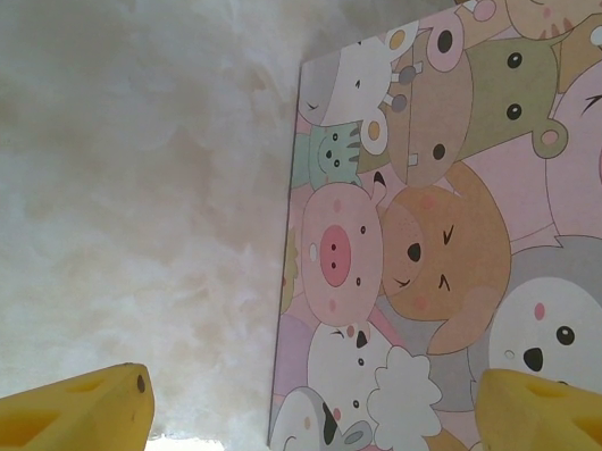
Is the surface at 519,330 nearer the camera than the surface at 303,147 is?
Yes
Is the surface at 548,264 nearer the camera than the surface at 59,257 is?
Yes
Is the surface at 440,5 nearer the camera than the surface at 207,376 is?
No
